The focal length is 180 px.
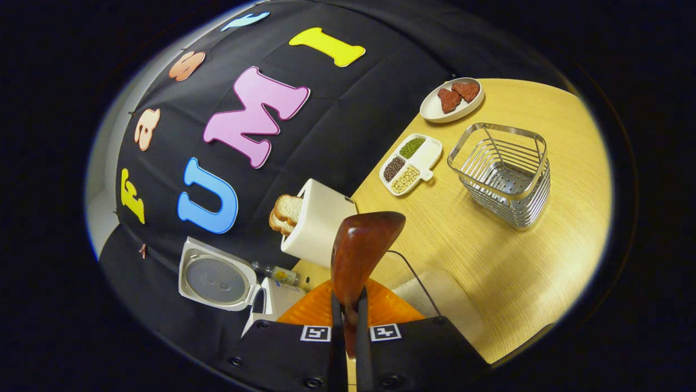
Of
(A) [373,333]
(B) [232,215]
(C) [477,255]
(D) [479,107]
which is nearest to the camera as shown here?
(A) [373,333]

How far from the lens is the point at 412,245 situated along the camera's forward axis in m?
0.278

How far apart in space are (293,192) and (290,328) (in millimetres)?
615

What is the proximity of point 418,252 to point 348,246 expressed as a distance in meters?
0.223

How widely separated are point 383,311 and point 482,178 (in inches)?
9.52

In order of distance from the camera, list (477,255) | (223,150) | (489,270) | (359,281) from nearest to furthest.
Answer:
(359,281), (489,270), (477,255), (223,150)

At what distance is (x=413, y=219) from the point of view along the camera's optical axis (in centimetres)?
30.8

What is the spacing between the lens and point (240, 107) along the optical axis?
1.561ft

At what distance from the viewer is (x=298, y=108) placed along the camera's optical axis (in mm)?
523

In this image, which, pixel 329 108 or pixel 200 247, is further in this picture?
pixel 329 108

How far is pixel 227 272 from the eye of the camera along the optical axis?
13.88 inches

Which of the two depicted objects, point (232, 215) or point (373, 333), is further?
point (232, 215)

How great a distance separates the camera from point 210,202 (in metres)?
0.583

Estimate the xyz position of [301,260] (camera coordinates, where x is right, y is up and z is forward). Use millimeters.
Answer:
(-186, -293, 663)

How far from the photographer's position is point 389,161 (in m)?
0.465

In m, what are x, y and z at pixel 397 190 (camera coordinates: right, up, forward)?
(0.107, 0.014, 0.378)

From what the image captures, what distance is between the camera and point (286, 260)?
2.469ft

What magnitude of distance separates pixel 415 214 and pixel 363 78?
1.825 ft

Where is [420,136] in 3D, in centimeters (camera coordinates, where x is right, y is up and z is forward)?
(17.5, 16.3, 38.6)

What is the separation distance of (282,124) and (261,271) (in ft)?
1.924

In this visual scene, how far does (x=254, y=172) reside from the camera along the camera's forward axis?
0.585m

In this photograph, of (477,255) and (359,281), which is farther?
(477,255)

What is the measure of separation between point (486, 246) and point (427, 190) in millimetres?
172
